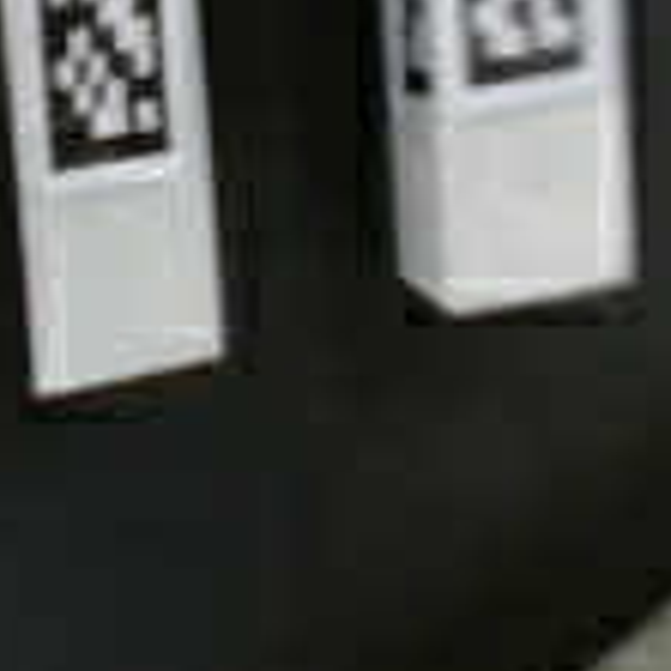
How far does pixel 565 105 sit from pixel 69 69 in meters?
0.08

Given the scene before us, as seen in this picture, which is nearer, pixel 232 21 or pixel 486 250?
pixel 486 250

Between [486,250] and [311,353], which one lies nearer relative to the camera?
[486,250]

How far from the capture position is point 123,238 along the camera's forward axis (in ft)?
0.49

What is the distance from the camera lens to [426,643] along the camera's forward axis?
0.642 ft

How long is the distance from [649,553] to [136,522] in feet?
0.34

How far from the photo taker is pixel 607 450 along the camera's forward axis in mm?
198

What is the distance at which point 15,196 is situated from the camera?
0.18 m

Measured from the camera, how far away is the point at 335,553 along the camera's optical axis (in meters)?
0.19

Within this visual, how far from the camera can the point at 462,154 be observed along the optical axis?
0.515 ft

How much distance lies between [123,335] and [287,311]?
0.04m

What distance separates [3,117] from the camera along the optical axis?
176mm

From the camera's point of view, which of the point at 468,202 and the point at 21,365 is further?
the point at 21,365

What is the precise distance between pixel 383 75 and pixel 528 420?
0.05 m

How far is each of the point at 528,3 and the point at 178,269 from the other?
0.06 m

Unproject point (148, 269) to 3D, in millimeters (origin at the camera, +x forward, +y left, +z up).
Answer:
(151, 30, 6)

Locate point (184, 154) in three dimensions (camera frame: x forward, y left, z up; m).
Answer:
(0.151, 0.024, 0.016)

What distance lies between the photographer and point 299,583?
191mm

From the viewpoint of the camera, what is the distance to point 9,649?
0.18 m

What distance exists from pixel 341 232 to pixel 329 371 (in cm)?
1.6

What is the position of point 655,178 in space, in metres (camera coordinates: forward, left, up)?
(0.195, -0.062, 0.017)
